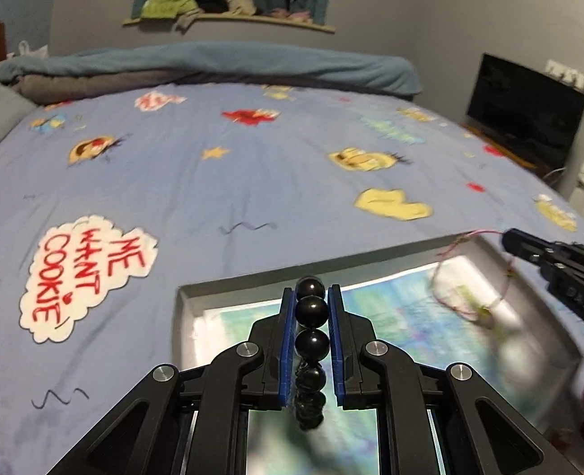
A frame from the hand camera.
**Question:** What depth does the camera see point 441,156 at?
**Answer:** ~20.6 inches

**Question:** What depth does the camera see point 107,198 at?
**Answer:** ~11.3 inches

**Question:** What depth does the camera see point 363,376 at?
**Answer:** ~2.6 inches

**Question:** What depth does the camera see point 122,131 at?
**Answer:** ~17.6 inches

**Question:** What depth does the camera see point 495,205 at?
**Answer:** ~15.0 inches

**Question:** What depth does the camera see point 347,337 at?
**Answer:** ~3.2 inches

